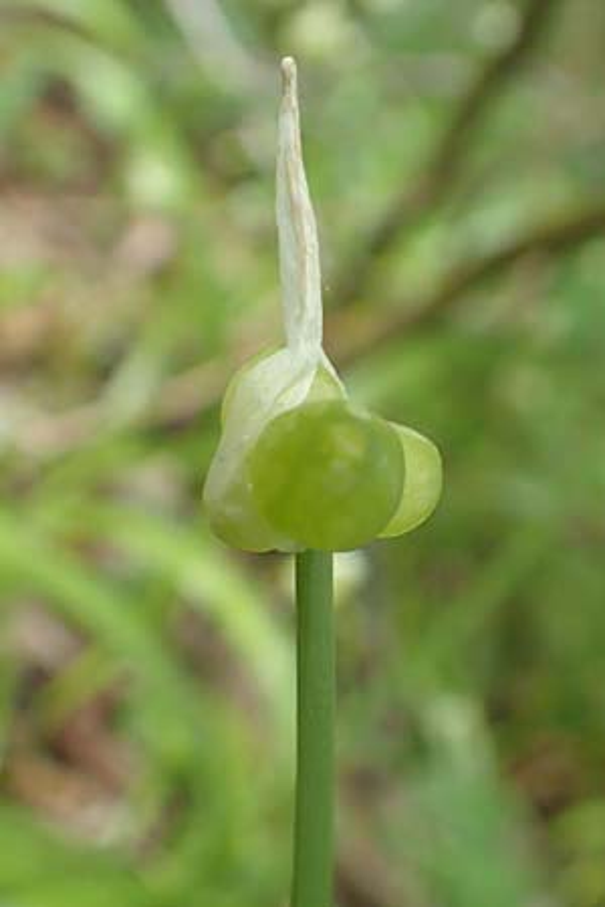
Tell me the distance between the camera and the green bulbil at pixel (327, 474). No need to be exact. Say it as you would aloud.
Ten centimetres.

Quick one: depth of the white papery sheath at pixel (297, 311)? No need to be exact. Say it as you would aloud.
Ten centimetres.

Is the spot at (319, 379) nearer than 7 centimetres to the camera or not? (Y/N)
N.

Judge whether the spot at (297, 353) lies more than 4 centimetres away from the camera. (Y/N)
Y.

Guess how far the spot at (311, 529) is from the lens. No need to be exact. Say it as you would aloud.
Ten centimetres.

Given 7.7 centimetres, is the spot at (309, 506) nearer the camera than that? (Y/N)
N.

